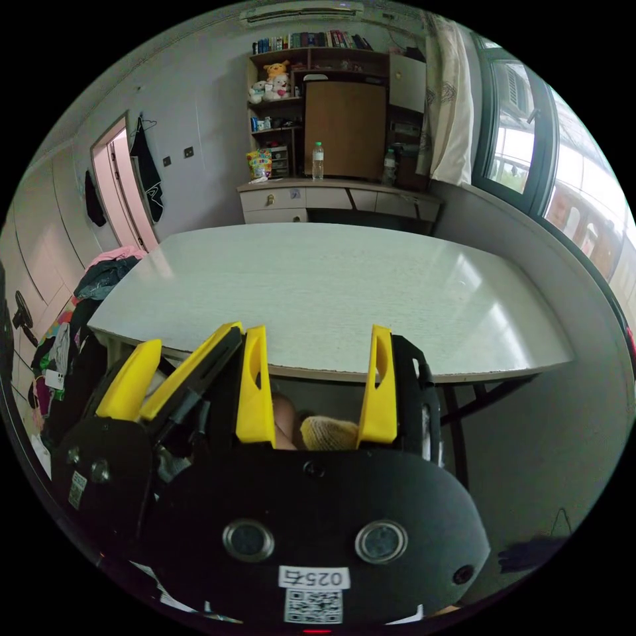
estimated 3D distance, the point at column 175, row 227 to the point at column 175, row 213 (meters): 0.18
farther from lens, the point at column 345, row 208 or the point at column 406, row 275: point at column 345, row 208
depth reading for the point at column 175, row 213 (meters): 1.52
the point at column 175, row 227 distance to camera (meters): 1.65
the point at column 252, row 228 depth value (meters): 0.50
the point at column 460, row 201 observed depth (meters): 0.82
